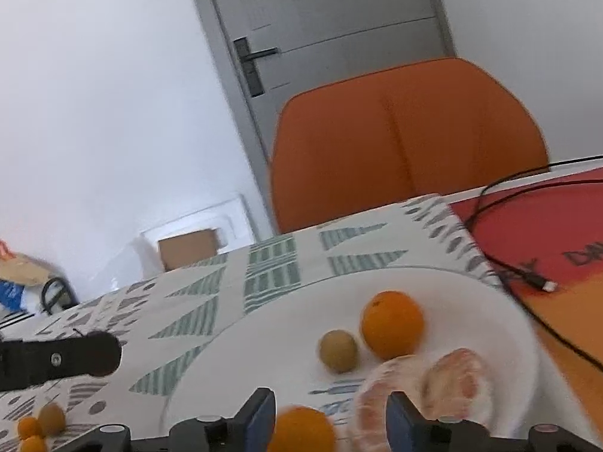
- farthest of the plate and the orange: The plate
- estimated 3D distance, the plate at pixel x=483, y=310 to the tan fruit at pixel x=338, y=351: 9 cm
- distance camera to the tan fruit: 27 cm
